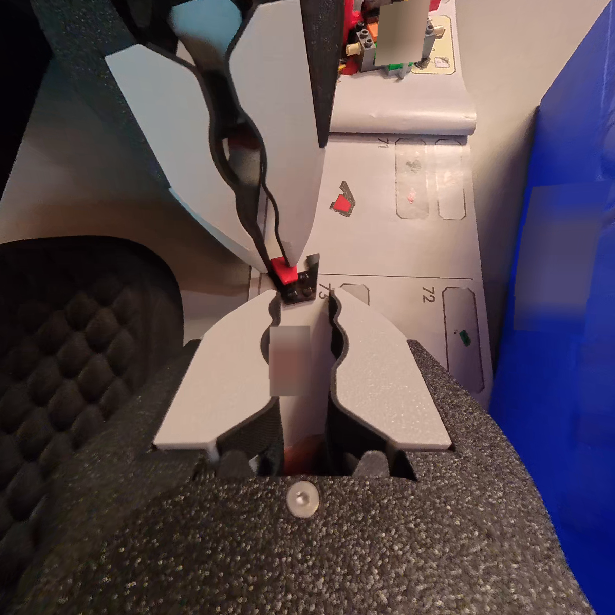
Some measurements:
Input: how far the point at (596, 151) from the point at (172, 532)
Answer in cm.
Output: 17.7 cm
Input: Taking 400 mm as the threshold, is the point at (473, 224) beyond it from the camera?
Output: Nope
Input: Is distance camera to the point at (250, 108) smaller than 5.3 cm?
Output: Nope
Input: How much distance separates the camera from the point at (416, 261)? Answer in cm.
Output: 15.3 cm
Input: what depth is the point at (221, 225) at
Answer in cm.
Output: 12.1 cm
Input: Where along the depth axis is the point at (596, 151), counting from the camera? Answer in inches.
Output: 4.2 in
